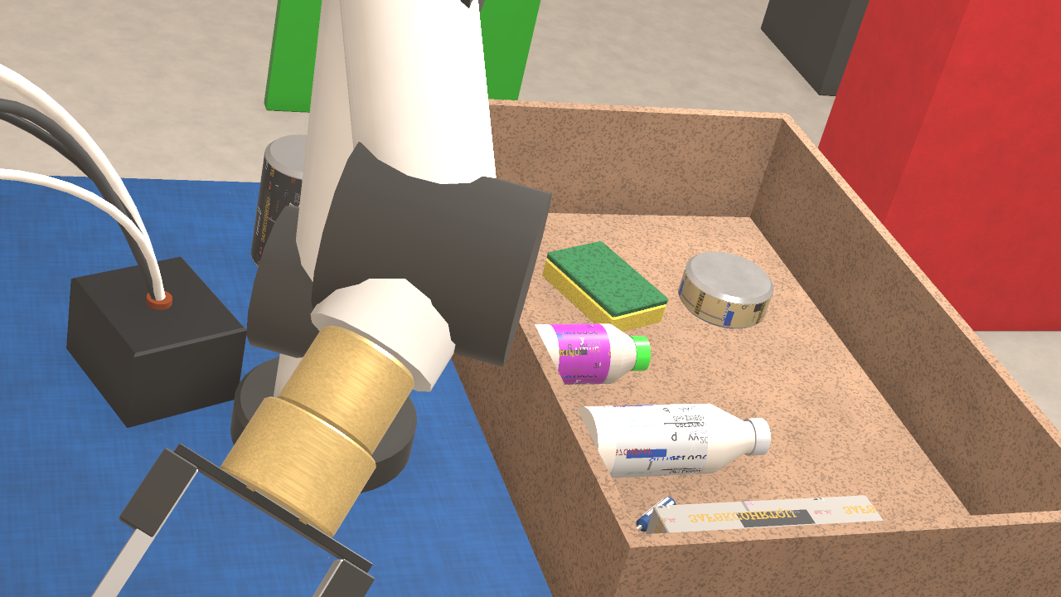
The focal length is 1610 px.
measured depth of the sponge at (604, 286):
5 feet
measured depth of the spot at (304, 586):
4 feet
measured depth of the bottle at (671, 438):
4 feet
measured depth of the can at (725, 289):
5 feet
